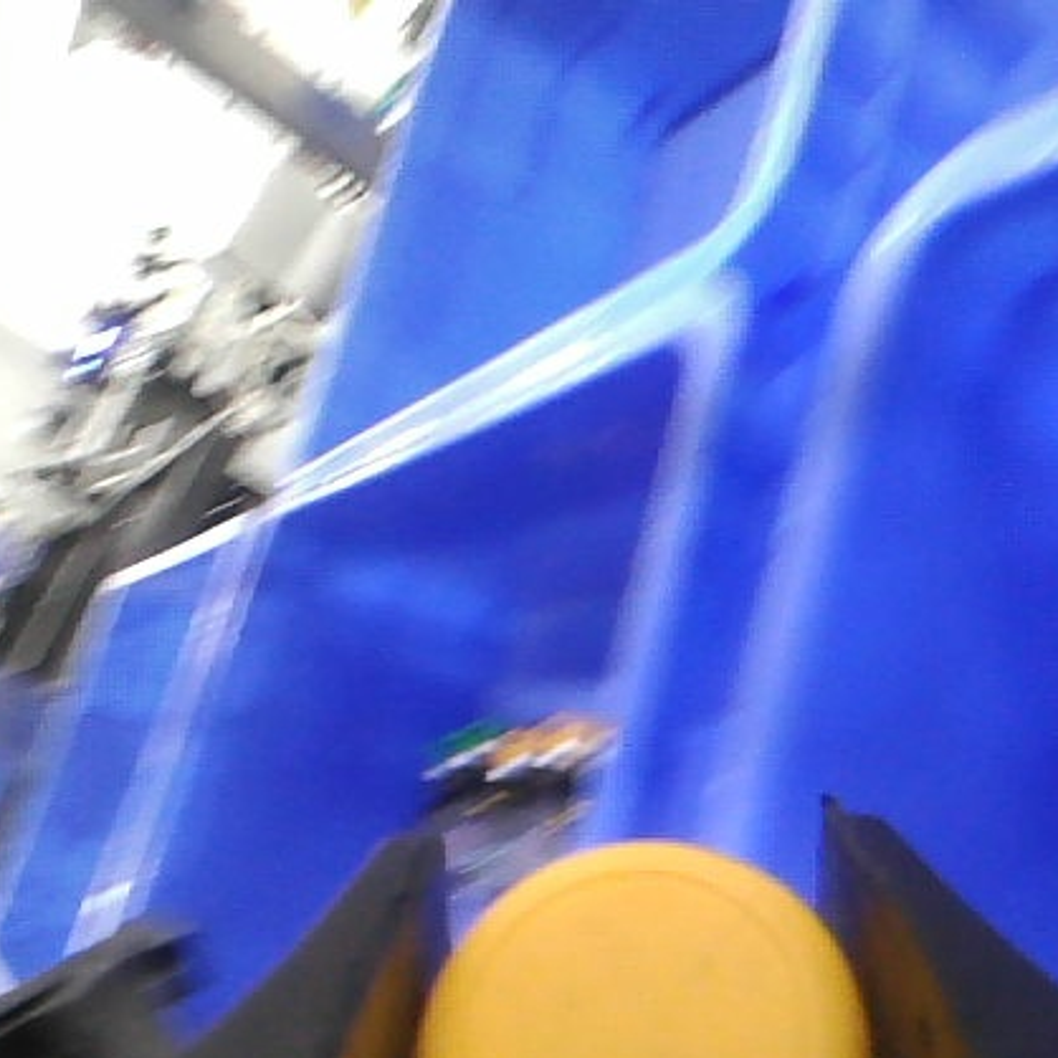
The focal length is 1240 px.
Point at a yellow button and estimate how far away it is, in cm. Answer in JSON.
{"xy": [644, 1036], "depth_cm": 9.4}
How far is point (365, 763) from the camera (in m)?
0.684
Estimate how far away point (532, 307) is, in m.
0.736
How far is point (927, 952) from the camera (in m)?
0.087
